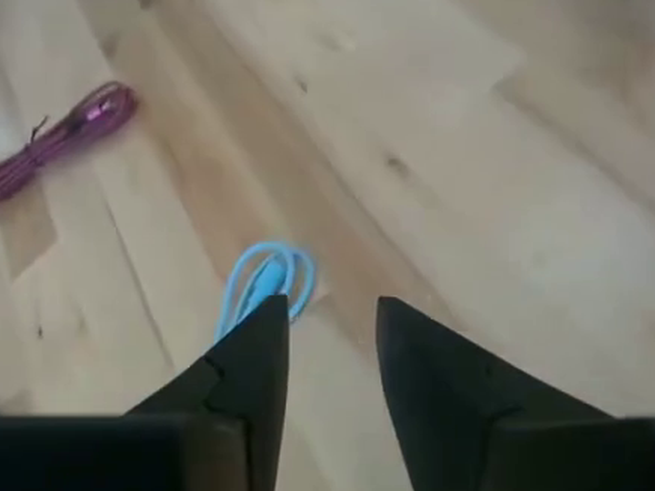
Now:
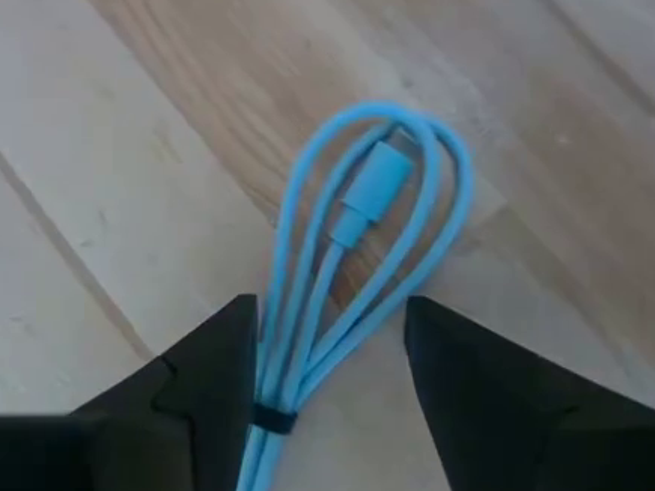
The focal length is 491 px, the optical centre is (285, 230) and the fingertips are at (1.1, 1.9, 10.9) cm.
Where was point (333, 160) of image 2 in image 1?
[252, 270]
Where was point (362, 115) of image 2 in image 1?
[265, 247]
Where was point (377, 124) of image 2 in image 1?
[272, 253]
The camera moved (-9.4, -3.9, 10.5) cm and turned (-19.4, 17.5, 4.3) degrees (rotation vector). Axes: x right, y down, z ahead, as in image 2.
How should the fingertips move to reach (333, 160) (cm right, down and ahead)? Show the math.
In image 1: (252, 270)
Lens distortion: small
With the camera's turn undone = (252, 270) rotated by (19.4, -17.5, -4.3) degrees = (85, 105)
Disparity in x = 85 − 333 = -248 px
Pixels from centre = 85 − 285 = -200 px
Depth = (focal length × move right − pixels from centre × move ahead) ÷ disparity = (491 × (-9.4) − (-200) × 10.5) ÷ (-248) = (-4615.4 − (-2100)) ÷ (-248) = -2515.4 ÷ (-248) = 10.1 cm
Right of the camera = (x − centre x) × depth ÷ focal length = (333 − 285) × 10.1 ÷ 491 = 1.0 cm
Down from the camera = (y − centre y) × depth ÷ focal length = (160 − 230) × 10.1 ÷ 491 = -1.4 cm
Offset = (right, down, depth) − fingertips = (1.0, -1.4, 10.1) − (1.1, 1.9, 10.9) = (-0.1, -3.3, -0.8) cm
Between the fingers? no
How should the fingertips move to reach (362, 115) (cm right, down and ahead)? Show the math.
In image 1: (265, 247)
Lens distortion: small
With the camera's turn undone = (265, 247) rotated by (19.4, -17.5, -4.3) degrees = (96, 78)
Disparity in x = 96 − 362 = -266 px
Pixels from centre = 96 − 285 = -189 px
Depth = (focal length × move right − pixels from centre × move ahead) ÷ disparity = (491 × (-9.4) − (-189) × 10.5) ÷ (-266) = (-4615.4 − (-1984.5)) ÷ (-266) = -2630.9 ÷ (-266) = 9.9 cm
Right of the camera = (x − centre x) × depth ÷ focal length = (362 − 285) × 9.9 ÷ 491 = 1.6 cm
Down from the camera = (y − centre y) × depth ÷ focal length = (115 − 230) × 9.9 ÷ 491 = -2.3 cm
Offset = (right, down, depth) − fingertips = (1.6, -2.3, 9.9) − (1.1, 1.9, 10.9) = (0.5, -4.2, -1.0) cm
Between the fingers? no
